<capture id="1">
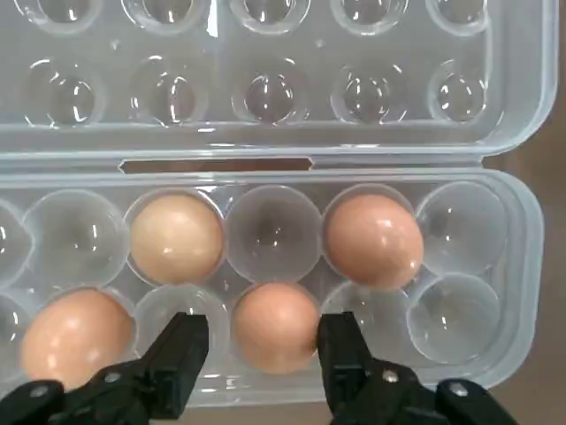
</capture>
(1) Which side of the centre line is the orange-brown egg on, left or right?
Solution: right
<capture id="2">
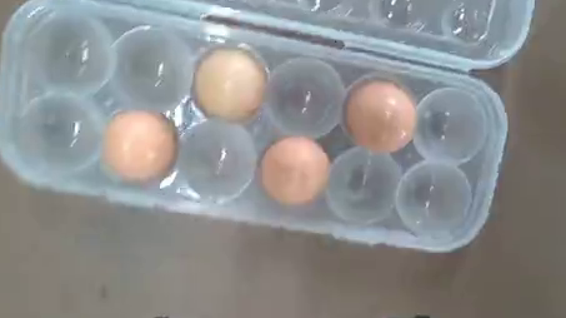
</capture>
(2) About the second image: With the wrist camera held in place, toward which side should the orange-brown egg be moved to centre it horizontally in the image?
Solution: right
